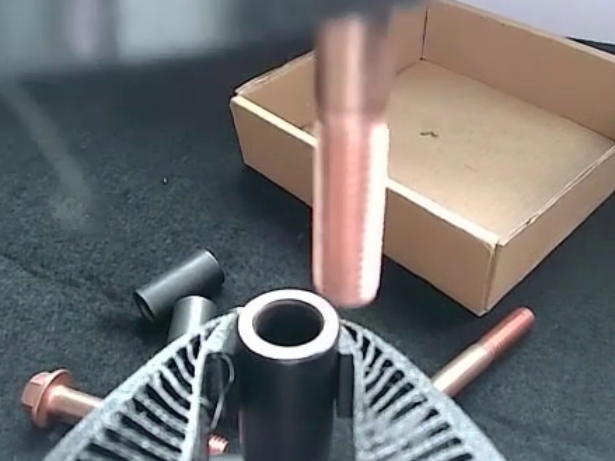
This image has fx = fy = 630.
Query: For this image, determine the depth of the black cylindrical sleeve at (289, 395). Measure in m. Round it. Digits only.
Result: 0.12
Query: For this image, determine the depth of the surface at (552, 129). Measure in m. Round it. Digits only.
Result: 0.34
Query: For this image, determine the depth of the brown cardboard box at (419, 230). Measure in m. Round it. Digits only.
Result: 0.25
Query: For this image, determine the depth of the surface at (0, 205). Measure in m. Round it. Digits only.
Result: 0.33
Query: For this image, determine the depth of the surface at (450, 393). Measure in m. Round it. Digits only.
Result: 0.22
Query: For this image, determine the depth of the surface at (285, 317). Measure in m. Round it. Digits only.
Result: 0.13
